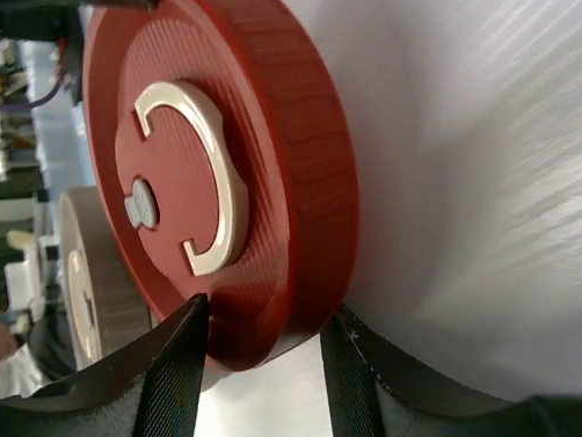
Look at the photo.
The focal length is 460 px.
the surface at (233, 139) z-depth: 10.6 cm
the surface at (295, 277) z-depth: 9.5 cm
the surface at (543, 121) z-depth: 8.7 cm
